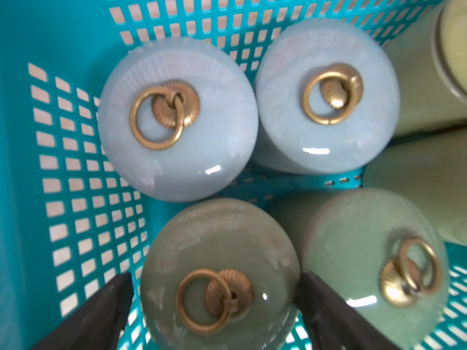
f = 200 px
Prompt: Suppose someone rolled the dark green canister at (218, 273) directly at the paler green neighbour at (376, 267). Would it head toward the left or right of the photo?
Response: Right.

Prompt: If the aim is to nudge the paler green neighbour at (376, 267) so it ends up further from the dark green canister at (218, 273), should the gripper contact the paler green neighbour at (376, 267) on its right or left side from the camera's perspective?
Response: Left.

